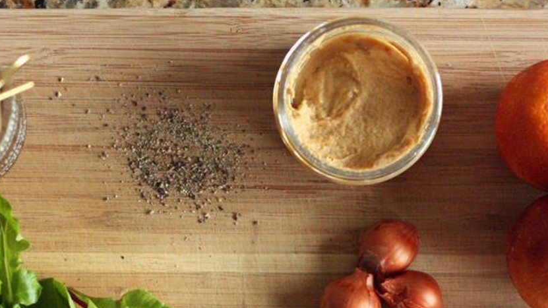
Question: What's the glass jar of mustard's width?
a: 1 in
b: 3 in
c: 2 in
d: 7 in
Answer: b: 3 in

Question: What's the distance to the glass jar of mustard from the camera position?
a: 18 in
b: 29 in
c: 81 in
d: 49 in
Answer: b: 29 in

